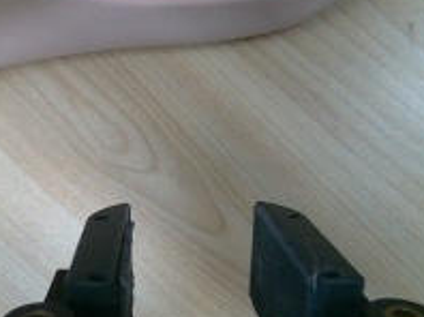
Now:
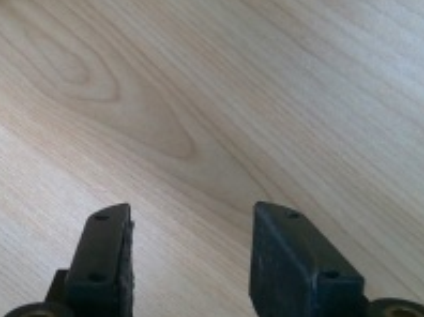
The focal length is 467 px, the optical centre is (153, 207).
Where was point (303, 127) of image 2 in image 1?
[329, 212]
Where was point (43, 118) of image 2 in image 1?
[80, 182]
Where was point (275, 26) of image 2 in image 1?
[310, 115]
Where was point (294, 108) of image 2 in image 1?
[322, 194]
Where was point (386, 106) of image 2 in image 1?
[410, 199]
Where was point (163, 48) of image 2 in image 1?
[202, 126]
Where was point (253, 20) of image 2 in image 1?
[290, 107]
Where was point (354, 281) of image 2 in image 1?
on the gripper
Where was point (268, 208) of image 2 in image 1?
on the gripper
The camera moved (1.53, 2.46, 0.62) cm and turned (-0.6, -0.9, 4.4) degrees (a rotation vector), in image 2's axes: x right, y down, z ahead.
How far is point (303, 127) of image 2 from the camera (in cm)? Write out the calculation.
Match in image 1: (329, 212)
Lens distortion: small
Corrected for the turn = (329, 212) rotated by (0.6, 0.9, -4.4) degrees = (337, 193)
Shift in y = 193 - 127 = 66 px
Pixels from centre = 193 - 207 = -14 px
Depth = (focal length * move down - pixels from centre * move ahead) / shift = (467 * 2.46 - (-14) * 0.62) / 66 = (1148.82 - (-8.68)) / 66 = 1157.5 / 66 = 17.5 cm
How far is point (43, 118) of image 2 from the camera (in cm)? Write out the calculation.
Match in image 1: (80, 182)
Lens distortion: small
Corrected for the turn = (80, 182) rotated by (0.6, 0.9, -4.4) degrees = (86, 183)
Shift in y = 183 - 118 = 65 px
Pixels from centre = 183 - 207 = -24 px
Depth = (focal length * move down - pixels from centre * move ahead) / shift = (467 * 2.46 - (-24) * 0.62) / 65 = (1148.82 - (-14.88)) / 65 = 1163.7 / 65 = 17.9 cm
